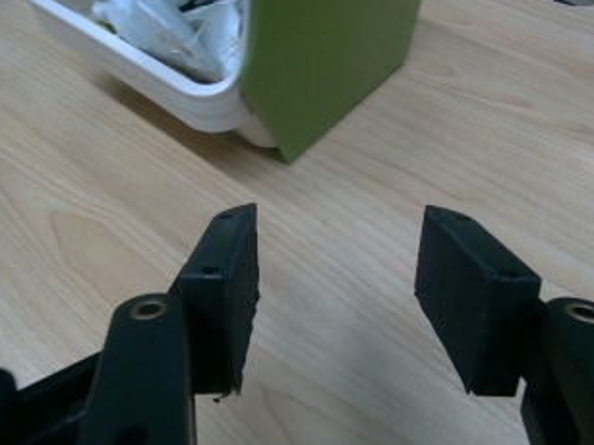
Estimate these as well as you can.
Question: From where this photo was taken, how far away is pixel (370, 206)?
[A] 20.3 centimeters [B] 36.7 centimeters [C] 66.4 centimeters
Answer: [A] 20.3 centimeters

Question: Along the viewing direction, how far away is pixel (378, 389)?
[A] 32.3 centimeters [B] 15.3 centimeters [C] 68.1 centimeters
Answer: [B] 15.3 centimeters

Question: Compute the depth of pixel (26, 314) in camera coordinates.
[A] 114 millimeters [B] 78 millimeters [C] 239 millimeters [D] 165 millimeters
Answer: [D] 165 millimeters

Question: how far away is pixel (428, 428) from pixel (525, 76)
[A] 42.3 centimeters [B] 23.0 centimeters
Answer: [B] 23.0 centimeters

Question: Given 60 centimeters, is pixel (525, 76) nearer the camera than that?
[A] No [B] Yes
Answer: [B] Yes

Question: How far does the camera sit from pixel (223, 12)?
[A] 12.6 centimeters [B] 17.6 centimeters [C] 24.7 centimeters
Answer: [B] 17.6 centimeters

